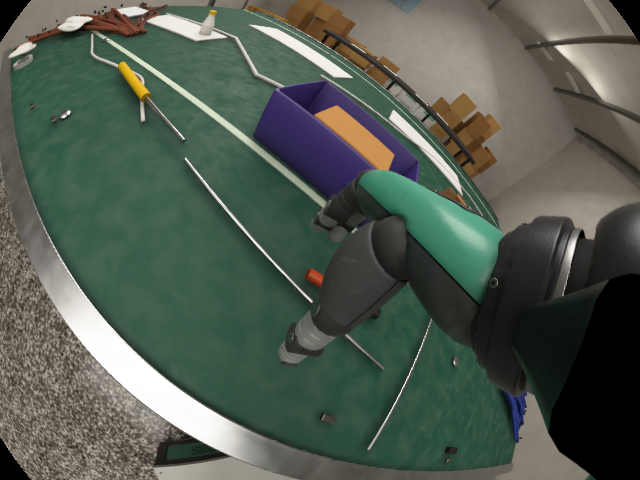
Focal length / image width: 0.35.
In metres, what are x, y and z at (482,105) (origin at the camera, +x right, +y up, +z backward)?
(4.366, 3.614, -4.217)

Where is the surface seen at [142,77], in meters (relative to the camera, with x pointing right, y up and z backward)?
(-0.452, 0.414, -0.342)

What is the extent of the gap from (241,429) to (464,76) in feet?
23.038

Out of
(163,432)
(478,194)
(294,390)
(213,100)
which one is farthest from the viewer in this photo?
(478,194)

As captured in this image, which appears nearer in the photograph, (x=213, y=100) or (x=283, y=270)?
(x=283, y=270)

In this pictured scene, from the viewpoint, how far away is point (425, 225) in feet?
0.266

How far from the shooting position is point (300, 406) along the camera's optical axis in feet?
0.851

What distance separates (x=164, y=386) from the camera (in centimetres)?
17.8

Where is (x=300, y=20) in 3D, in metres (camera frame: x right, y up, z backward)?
(-0.430, 4.844, -3.313)

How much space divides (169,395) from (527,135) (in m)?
7.763

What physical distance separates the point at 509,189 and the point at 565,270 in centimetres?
785.0

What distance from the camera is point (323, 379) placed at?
0.298 metres

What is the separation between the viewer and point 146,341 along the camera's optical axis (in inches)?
7.83

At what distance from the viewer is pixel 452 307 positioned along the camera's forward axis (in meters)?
0.065

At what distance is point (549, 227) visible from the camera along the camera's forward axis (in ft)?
0.136

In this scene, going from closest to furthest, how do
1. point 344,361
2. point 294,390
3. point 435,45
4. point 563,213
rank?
point 294,390 → point 344,361 → point 563,213 → point 435,45

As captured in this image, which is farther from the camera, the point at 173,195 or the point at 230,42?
the point at 230,42

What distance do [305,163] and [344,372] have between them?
1.298 ft

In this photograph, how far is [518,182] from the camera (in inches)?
191.62

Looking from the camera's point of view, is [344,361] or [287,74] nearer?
[344,361]

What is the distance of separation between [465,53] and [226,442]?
7.133 meters

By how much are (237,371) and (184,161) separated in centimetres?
33.9

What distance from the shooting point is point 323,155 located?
41.6 cm
